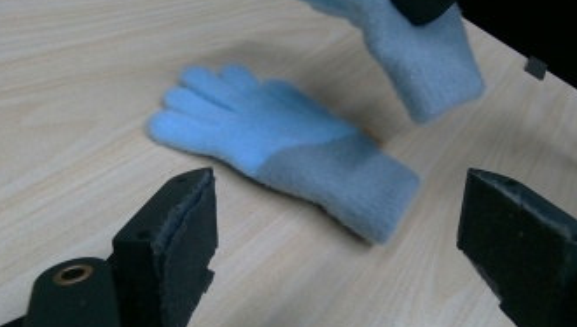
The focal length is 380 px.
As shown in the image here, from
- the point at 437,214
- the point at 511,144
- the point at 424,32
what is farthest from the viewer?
the point at 511,144

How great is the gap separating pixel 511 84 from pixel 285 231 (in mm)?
295

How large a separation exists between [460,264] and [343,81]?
0.141m

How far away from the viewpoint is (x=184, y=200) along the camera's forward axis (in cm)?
8.2

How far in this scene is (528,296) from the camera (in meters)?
0.071

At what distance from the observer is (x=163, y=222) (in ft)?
0.240

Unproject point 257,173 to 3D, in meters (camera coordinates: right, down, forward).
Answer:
(-0.013, 0.005, 0.171)

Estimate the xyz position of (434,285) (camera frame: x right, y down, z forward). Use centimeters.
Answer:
(6.7, 5.6, 17.0)

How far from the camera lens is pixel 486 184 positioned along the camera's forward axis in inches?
3.27

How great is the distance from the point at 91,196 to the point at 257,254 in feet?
0.226

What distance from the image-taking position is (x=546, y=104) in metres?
0.340

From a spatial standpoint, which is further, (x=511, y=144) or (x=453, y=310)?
(x=511, y=144)

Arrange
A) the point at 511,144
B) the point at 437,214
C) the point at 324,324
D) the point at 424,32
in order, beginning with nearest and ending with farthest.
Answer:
1. the point at 324,324
2. the point at 424,32
3. the point at 437,214
4. the point at 511,144

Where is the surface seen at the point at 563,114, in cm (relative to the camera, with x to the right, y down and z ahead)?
(25.4, -4.5, 33.7)

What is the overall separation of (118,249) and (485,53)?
1.331ft

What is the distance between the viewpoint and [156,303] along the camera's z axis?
0.070m

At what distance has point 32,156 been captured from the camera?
0.156 m

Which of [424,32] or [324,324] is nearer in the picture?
[324,324]

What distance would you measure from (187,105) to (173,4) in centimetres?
10.9

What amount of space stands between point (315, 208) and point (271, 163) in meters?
0.031

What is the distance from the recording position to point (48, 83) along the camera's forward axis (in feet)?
0.600

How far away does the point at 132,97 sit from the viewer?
0.193 m
